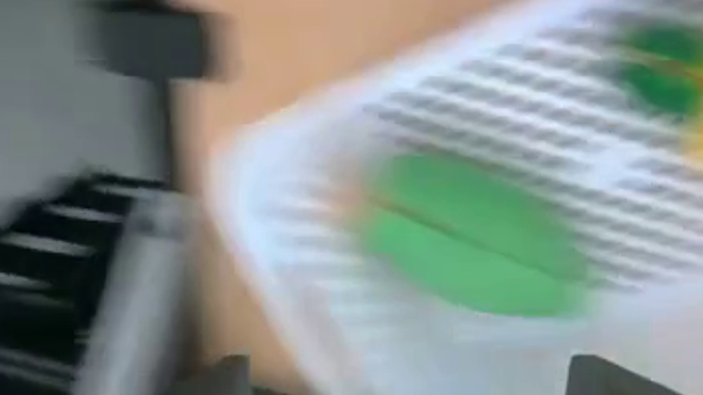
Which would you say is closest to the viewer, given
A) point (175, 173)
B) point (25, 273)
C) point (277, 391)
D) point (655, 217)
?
point (655, 217)

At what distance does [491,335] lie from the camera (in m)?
0.269

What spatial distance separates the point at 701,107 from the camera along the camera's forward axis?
190 mm

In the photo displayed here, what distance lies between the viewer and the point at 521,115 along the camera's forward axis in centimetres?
23.6

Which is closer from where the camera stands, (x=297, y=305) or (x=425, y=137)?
(x=297, y=305)

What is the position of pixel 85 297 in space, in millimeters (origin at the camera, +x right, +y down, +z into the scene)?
(-148, 56, 357)

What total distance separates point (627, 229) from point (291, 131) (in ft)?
0.458

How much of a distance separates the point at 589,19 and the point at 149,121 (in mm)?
181

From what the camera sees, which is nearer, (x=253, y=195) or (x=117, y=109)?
(x=253, y=195)

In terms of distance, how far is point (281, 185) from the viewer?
199mm

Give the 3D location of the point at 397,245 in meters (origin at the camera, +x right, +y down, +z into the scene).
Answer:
(0.016, 0.016, 0.216)

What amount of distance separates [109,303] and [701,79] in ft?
0.879

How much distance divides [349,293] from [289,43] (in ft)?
0.324

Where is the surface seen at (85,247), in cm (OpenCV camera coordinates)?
(-15.6, 3.0, 38.1)

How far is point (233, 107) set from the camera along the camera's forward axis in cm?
27.1

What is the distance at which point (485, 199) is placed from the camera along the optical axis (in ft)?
0.691

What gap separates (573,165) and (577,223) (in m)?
0.023

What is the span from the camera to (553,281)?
0.714 ft

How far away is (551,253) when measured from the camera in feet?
0.706

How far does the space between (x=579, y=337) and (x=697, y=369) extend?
4.7cm

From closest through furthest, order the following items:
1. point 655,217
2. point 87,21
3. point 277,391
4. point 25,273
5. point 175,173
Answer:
point 655,217 < point 87,21 < point 175,173 < point 277,391 < point 25,273

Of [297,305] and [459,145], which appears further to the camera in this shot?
[459,145]

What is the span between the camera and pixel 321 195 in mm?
216
